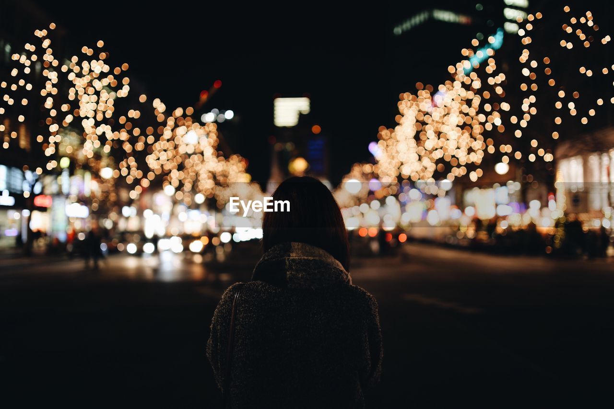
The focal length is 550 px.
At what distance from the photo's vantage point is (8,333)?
9.95 m

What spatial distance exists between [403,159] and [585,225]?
960 inches

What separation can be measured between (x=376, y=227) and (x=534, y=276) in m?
23.5

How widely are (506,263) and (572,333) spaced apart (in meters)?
19.9

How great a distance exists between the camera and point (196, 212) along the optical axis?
6788cm

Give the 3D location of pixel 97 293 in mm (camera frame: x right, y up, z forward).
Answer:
(-6160, -2605, 16047)

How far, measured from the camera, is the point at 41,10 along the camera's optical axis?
4278 cm

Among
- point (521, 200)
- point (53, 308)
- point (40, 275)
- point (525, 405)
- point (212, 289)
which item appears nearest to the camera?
point (525, 405)

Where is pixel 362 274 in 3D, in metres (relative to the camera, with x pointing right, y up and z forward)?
(2.25, -2.81, 21.97)

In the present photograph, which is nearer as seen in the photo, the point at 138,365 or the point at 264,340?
the point at 264,340

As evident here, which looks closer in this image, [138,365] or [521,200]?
[138,365]

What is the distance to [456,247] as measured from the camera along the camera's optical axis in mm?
46438

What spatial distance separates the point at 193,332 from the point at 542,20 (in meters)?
34.4

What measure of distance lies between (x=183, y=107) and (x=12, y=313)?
5754 cm

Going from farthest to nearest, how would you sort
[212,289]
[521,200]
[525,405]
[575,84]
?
[521,200] → [575,84] → [212,289] → [525,405]

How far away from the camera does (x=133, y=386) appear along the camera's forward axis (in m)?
6.54

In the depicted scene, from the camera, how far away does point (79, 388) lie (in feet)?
21.2

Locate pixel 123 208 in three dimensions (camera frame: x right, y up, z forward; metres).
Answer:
(-15.86, -0.37, 47.38)

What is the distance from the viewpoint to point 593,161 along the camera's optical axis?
46500mm

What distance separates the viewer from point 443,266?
26094 millimetres

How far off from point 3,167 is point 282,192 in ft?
137

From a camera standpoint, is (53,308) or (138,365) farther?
(53,308)

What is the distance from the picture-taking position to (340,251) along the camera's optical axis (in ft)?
8.63
